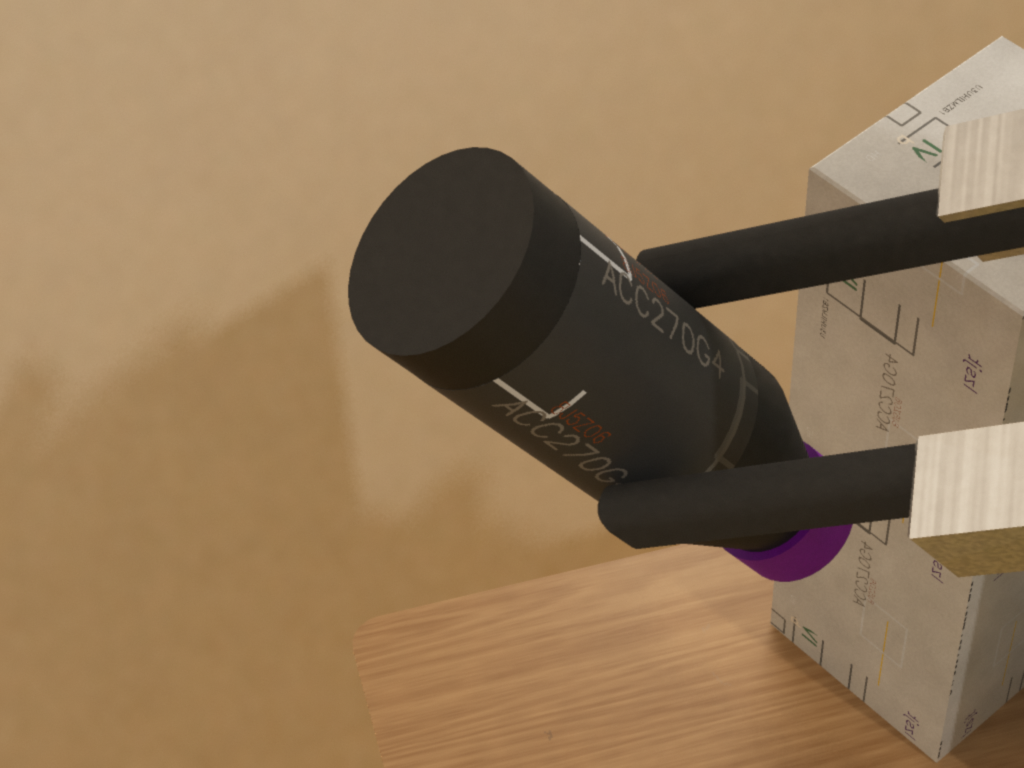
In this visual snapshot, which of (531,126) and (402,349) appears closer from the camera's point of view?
(402,349)

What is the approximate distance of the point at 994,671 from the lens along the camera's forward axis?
0.689 metres

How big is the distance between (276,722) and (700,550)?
1.705 feet

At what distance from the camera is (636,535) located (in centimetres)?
45.9

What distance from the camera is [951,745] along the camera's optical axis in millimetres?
701

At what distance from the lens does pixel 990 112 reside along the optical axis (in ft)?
1.957

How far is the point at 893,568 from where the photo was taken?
0.660 meters

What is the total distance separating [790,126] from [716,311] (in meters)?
0.117

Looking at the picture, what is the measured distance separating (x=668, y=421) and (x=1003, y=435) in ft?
0.238

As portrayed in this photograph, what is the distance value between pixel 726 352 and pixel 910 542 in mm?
195

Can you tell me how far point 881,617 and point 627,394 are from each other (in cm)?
26.0

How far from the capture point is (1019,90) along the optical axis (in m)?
0.602

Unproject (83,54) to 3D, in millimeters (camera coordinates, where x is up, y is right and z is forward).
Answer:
(123, -160, 861)

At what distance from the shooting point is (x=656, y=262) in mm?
477

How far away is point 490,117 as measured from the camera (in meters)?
1.013

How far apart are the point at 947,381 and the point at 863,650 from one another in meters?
0.137

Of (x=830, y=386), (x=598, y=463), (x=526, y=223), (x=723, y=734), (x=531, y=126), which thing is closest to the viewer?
(x=526, y=223)

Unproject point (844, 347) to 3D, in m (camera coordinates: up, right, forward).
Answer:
(0.010, 0.089, 0.618)

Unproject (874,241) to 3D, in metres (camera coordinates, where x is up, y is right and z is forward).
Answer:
(0.028, 0.070, 0.449)

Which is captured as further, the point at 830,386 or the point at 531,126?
the point at 531,126

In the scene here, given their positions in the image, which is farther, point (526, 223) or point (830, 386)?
point (830, 386)

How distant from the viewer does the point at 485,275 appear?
1.379 ft

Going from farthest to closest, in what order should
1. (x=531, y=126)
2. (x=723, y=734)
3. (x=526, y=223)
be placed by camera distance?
1. (x=531, y=126)
2. (x=723, y=734)
3. (x=526, y=223)
